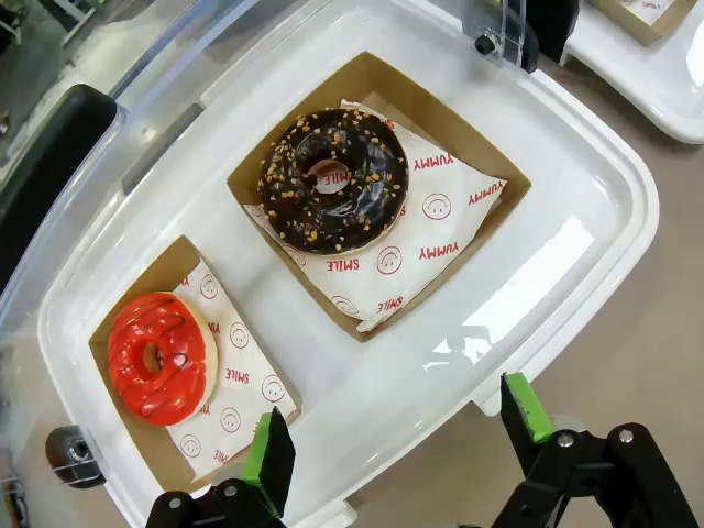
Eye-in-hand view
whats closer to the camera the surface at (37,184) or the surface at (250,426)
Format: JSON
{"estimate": "surface at (37,184)"}

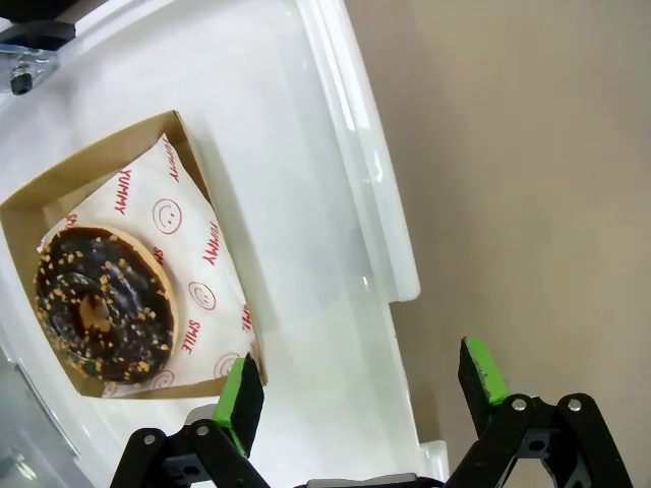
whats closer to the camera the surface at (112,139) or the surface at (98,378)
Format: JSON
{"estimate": "surface at (112,139)"}

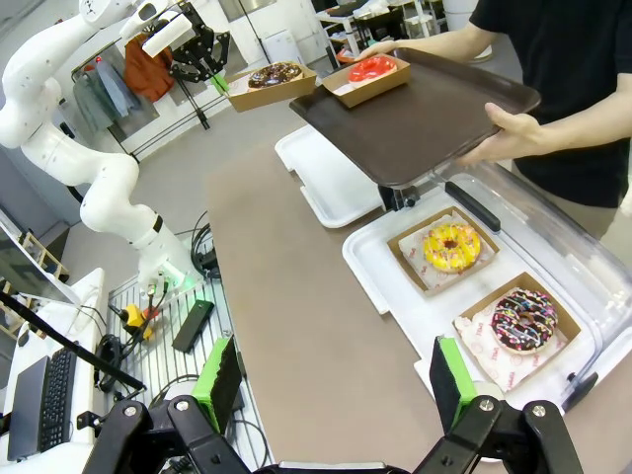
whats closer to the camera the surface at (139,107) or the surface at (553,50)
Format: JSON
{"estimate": "surface at (553,50)"}

